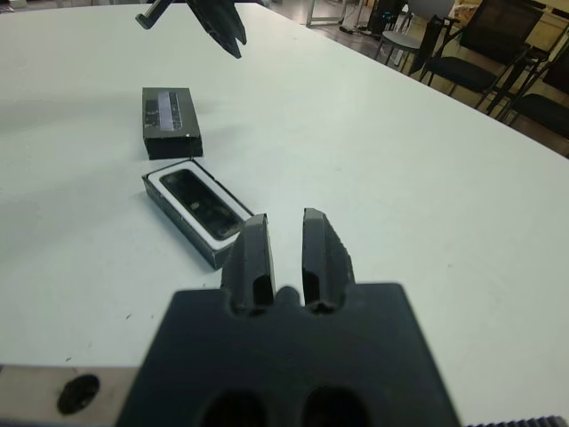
Q: Farther one, the spot at (448, 71) or the spot at (411, 173)?
A: spot at (448, 71)
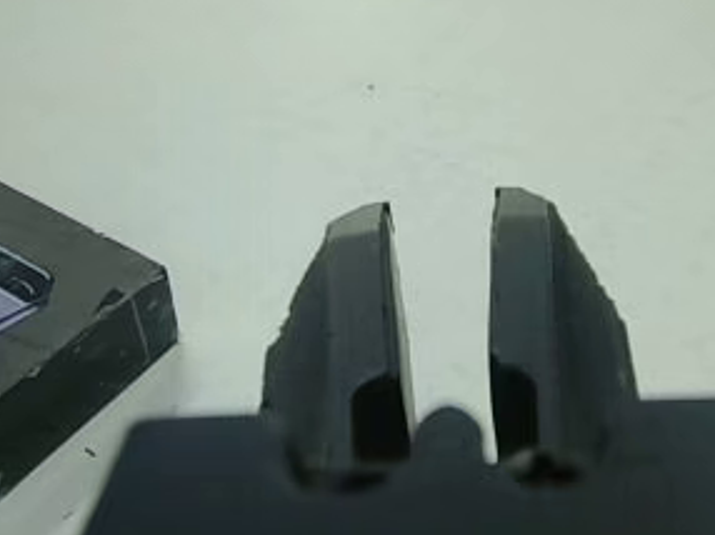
Q: Farther one, the spot at (198, 81) or the spot at (23, 311)?
A: spot at (198, 81)
